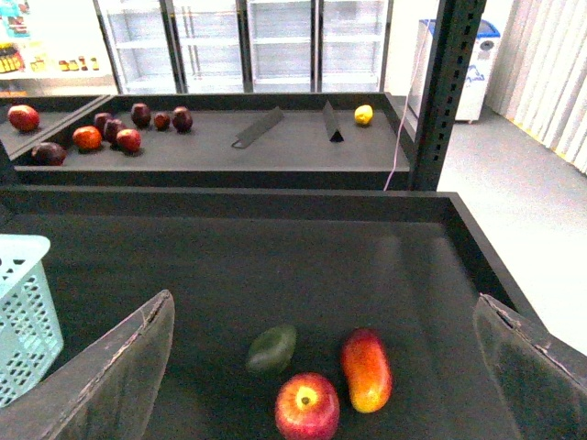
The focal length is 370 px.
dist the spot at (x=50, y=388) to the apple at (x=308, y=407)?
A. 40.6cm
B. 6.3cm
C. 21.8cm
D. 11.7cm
A.
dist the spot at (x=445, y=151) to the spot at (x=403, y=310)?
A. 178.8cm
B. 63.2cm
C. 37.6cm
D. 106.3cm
C.
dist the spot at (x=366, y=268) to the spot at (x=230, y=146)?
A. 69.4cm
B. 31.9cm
A.
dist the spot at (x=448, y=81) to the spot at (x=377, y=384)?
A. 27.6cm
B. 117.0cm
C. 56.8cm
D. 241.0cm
C.
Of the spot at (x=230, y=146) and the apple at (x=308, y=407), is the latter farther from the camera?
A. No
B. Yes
A.
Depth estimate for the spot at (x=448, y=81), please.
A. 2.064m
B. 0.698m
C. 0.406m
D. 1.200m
B.
